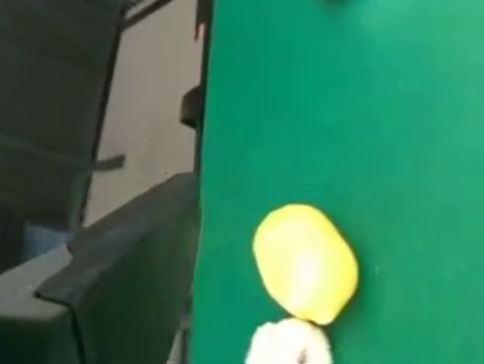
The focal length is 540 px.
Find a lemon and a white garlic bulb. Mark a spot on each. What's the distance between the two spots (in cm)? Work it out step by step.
Lemon: pixel (306, 259), depth ≈ 29.7 cm
White garlic bulb: pixel (287, 361), depth ≈ 28.9 cm
Difference in the image plane ≈ 5.4 cm
Depth difference = 29.7 − 28.9 = 0.8 cm
Straight-line distance = √(difference in the image plane² + depth difference²) = √(5.4² + 0.8²) = 5.5 cm
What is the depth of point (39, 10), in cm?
230.1
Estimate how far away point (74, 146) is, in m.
2.268
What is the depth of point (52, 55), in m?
2.300
